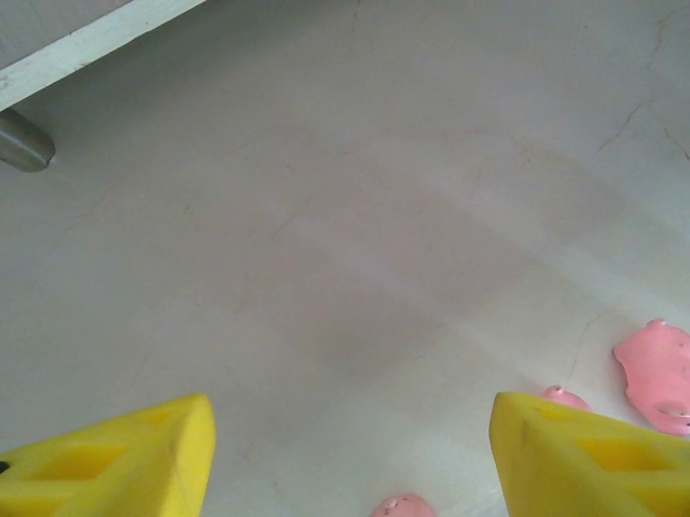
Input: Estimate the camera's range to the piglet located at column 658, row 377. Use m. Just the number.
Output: 0.171
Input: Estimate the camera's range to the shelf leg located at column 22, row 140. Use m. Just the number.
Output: 0.195
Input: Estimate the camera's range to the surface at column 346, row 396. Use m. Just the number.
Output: 0.191
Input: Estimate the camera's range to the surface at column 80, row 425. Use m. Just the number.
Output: 0.189
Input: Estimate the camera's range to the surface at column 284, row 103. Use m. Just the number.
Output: 0.218
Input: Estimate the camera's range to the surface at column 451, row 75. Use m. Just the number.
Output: 0.220
